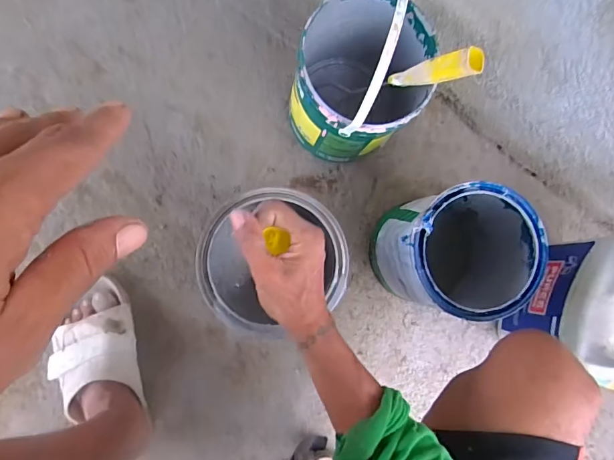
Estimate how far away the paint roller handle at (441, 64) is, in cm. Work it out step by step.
Opposite edges: (386, 81), (485, 58)
True span ≈ 11.7 cm
Span in pixels = sqrt((485 - 386)^2 + (81 - 58)^2) = 102 px
Focal length ≈ 440 px
Distance from the camera = focal length * true span / span in pixels = 440 * 11.7 / 102 = 50.5 cm
